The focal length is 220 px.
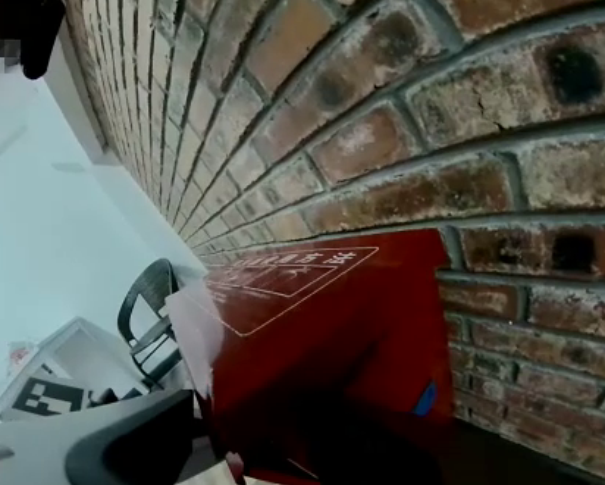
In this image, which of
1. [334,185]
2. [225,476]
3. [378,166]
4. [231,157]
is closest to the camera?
[378,166]

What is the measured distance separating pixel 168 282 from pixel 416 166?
1324mm

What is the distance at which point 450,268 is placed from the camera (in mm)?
215

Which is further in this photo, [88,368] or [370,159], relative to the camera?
[88,368]

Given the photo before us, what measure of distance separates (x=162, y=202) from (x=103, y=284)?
0.73 meters

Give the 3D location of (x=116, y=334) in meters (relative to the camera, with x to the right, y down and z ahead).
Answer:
(-1.213, 0.571, 1.044)

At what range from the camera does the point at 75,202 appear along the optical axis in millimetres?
970

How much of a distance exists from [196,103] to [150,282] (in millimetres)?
1203

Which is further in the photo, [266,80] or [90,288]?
[90,288]

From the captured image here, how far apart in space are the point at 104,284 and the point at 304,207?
1460 mm

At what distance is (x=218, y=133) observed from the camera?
1.085ft

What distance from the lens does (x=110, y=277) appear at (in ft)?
3.49

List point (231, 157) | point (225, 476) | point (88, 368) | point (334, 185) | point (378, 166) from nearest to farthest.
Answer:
point (378, 166), point (334, 185), point (231, 157), point (225, 476), point (88, 368)

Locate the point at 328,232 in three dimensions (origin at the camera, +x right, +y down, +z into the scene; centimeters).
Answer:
(3.6, -1.4, 31.9)

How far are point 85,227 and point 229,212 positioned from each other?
1268mm

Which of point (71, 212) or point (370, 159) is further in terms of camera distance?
point (71, 212)

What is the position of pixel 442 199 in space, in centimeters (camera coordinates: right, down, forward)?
(12.0, -4.0, 18.5)

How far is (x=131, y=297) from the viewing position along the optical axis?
1089 millimetres

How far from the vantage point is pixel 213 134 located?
0.34 m

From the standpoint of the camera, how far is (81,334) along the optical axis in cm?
90.1

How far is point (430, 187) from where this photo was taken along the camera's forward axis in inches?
7.35

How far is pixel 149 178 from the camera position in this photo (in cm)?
83.9

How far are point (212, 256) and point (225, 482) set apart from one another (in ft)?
2.99
